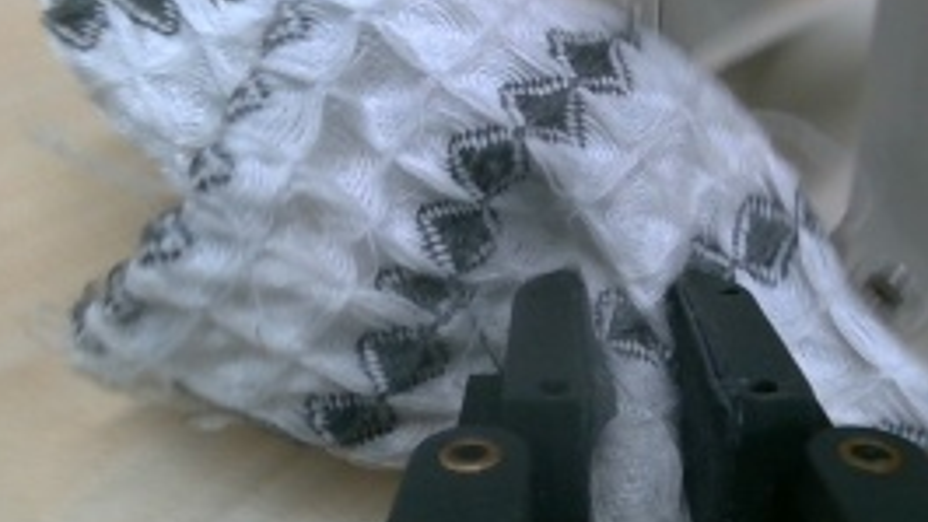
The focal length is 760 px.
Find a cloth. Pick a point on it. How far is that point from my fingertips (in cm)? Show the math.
Where the fingertips would meet: pixel (618, 338), depth ≈ 11.4 cm
Cloth: pixel (425, 134), depth ≈ 8.6 cm
Ahead = object depth - fingertip depth = 8.6 - 11.4 = -2.8 cm
Right of the fingertips ≈ -2.4 cm
Down from the fingertips ≈ -2.5 cm
Distance = √(ahead² + right² + down²) = √((-2.8)² + (-2.4)² + (-2.5)²) = 4.5 cm
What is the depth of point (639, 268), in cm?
9.0
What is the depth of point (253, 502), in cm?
11.5
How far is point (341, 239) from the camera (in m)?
0.086
